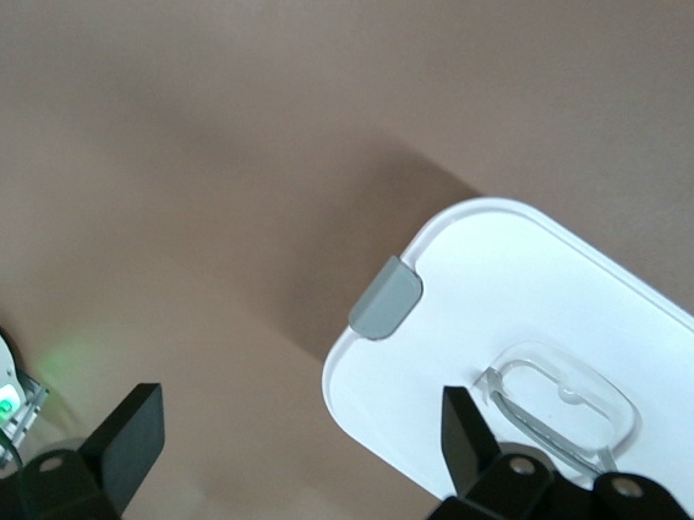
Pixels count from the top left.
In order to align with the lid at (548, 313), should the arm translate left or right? right
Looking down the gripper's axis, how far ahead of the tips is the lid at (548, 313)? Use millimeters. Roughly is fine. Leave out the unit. 186
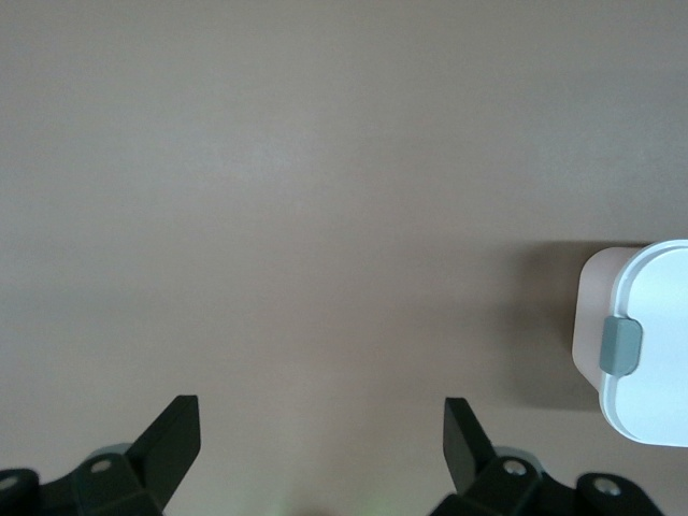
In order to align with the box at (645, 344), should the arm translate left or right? right
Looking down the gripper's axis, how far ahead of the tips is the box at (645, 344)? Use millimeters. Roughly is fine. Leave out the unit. 289
